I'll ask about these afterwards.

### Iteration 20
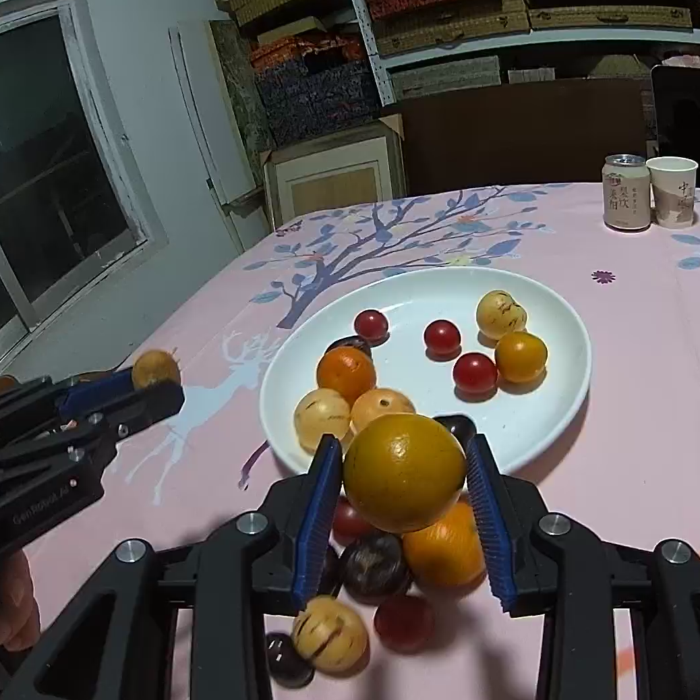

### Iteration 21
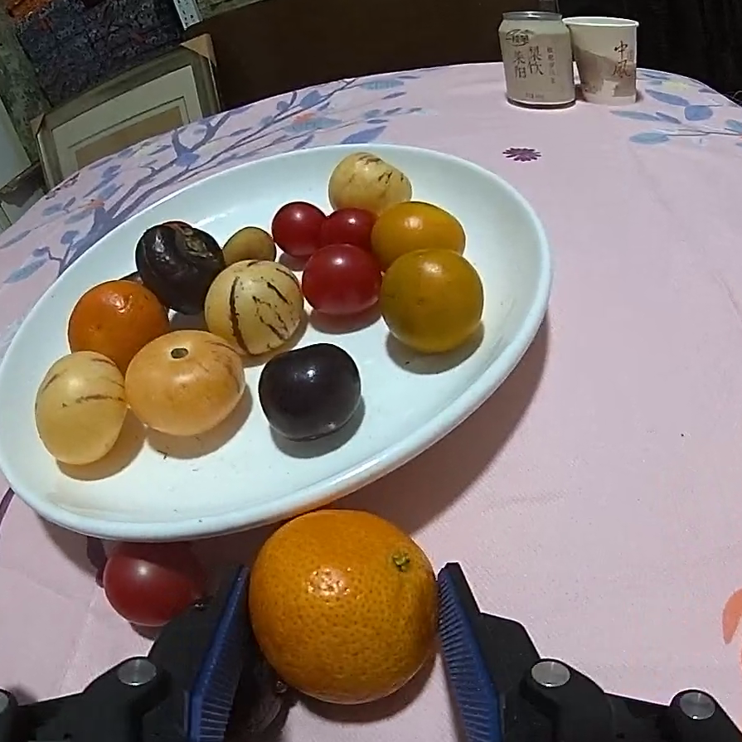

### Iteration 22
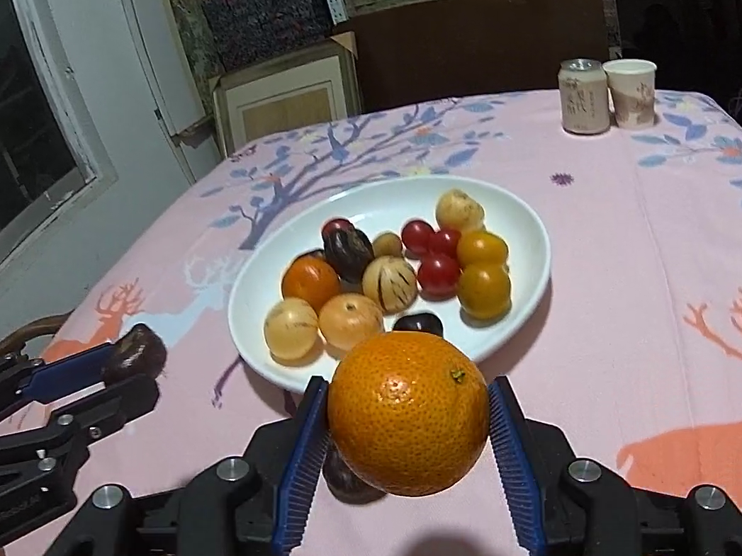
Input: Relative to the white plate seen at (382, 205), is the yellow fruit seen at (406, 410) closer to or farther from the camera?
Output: Closer
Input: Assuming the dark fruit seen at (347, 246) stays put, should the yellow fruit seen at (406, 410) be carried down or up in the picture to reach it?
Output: Up
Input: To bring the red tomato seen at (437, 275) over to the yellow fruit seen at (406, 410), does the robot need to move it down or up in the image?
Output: Down
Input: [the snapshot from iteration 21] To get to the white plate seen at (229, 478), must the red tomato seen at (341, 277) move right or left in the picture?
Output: Left
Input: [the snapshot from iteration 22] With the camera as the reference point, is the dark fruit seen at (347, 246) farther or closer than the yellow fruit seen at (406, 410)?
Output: Farther
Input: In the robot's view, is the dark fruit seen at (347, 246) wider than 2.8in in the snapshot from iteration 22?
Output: No
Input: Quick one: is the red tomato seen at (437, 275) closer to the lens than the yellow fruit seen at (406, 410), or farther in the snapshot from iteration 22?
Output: Farther
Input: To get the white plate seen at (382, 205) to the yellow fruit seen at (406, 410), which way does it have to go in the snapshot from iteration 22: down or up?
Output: Down
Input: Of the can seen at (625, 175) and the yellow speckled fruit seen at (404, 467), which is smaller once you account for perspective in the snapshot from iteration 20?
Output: The yellow speckled fruit
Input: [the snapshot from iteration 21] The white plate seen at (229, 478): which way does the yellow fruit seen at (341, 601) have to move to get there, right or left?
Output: Left
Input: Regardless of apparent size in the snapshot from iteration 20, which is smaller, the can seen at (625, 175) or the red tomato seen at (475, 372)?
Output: The red tomato
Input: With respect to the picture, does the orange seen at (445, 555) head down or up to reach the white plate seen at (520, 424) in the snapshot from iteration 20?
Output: Up
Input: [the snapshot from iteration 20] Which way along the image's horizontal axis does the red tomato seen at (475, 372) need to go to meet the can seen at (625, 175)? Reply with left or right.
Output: Right
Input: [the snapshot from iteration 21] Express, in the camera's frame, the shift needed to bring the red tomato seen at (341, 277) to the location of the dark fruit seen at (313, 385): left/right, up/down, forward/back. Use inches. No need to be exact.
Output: Left: 0in / down: 2in / back: 1in
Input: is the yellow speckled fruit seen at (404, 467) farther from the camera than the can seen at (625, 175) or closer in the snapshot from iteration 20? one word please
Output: Closer
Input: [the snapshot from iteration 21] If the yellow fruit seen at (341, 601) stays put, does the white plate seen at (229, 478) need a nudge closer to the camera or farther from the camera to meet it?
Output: Closer
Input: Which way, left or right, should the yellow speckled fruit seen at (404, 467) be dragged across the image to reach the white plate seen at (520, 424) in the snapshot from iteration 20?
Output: Right
